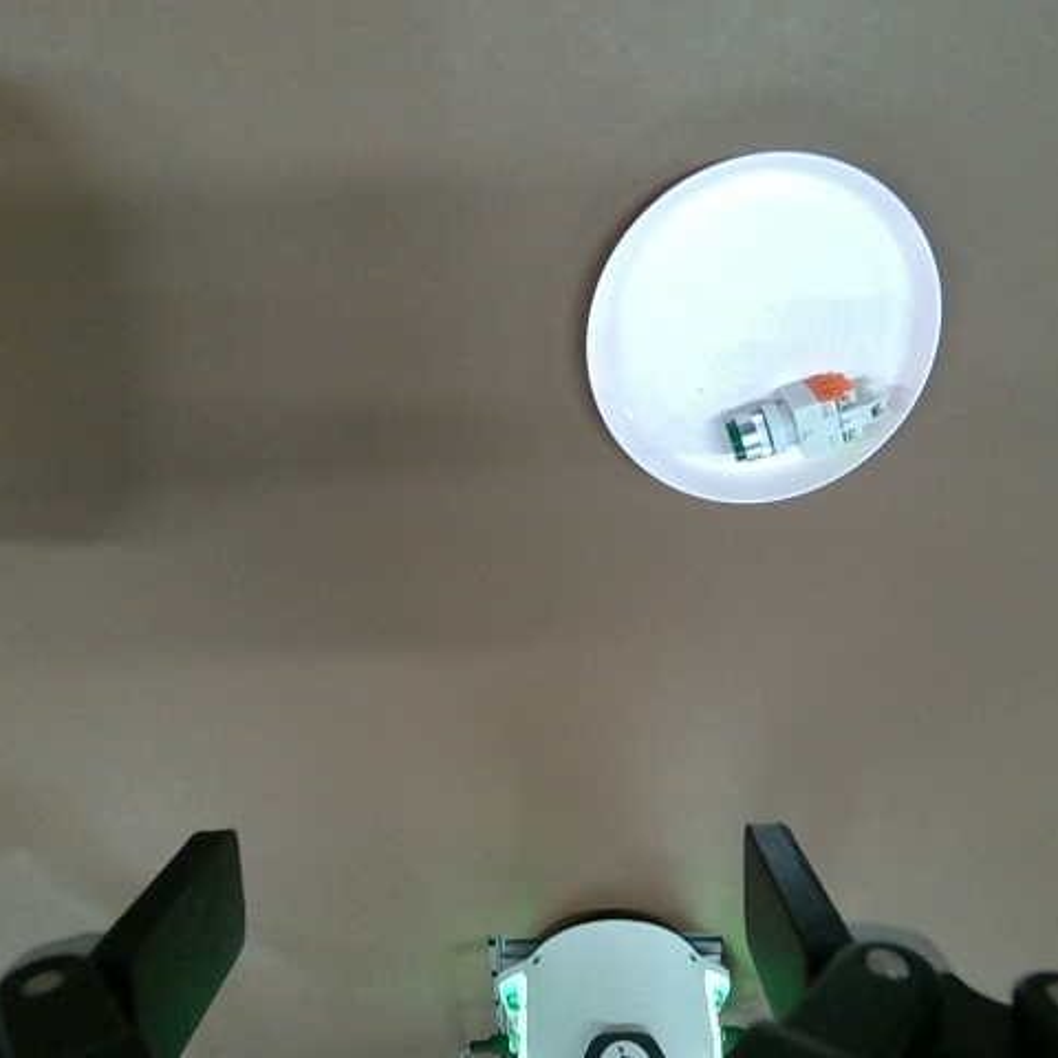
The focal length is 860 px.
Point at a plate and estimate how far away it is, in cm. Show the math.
Location: (776, 270)
Edges: (589, 327), (937, 327)
Size in pixels = 937 - 589 = 348 px
Physical size ≈ 18.4 cm
Distance = focal length · physical size / size in pixels = 860 · 18.4 / 348 = 45.5 cm
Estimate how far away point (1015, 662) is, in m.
0.56
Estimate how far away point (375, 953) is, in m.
0.69
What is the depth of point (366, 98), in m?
0.41
